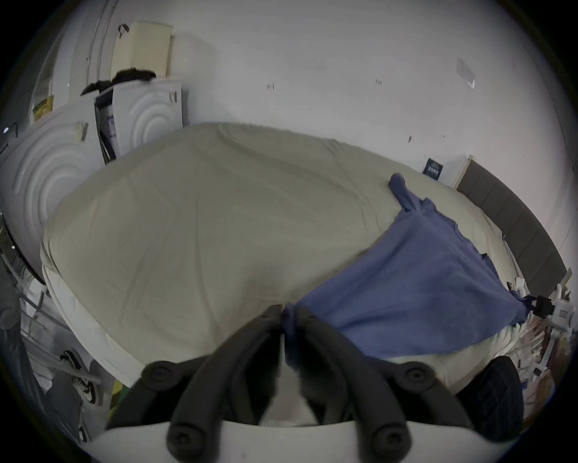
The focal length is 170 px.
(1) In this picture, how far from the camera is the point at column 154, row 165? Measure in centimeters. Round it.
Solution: Maybe 38 cm.
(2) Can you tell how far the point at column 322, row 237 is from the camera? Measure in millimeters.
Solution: It's 275 mm away.
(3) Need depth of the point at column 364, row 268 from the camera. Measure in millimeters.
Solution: Close to 220 mm.
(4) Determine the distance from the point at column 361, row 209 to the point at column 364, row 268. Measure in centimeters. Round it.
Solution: Somewhere around 18 cm.
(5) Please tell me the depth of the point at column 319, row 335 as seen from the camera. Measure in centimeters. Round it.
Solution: Depth: 7 cm.
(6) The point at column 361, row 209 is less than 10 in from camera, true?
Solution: no
